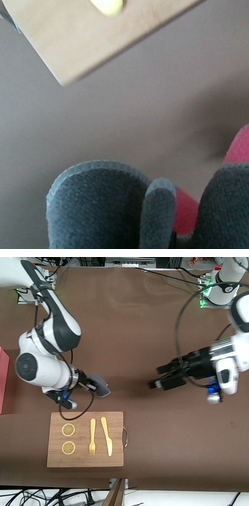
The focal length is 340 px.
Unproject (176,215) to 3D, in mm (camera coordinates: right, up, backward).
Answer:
(28, -48, -178)

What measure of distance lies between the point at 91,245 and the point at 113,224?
0.013 metres

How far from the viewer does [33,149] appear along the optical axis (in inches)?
15.33

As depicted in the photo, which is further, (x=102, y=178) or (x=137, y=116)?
(x=137, y=116)

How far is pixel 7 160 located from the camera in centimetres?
40.8

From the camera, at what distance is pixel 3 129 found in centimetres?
39.1

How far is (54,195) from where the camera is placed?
0.550 ft

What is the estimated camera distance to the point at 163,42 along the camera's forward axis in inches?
11.46

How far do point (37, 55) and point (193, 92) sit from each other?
0.153m

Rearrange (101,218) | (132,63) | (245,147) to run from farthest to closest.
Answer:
(132,63) > (245,147) > (101,218)

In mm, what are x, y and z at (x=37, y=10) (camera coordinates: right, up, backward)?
(-74, 99, -311)

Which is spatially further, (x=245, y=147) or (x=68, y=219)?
(x=245, y=147)

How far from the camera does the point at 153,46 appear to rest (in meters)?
0.296

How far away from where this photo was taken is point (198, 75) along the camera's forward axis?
0.292 m

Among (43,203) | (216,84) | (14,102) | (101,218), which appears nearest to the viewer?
(101,218)

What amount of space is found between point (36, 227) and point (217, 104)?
0.914 feet

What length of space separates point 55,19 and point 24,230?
274 mm

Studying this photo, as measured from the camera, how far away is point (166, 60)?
0.296 meters

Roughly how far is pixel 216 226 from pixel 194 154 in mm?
181

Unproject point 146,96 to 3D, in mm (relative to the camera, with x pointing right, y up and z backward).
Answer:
(21, 26, -317)

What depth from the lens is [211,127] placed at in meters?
0.306

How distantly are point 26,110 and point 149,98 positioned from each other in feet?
0.441

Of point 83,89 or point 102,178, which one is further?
point 83,89
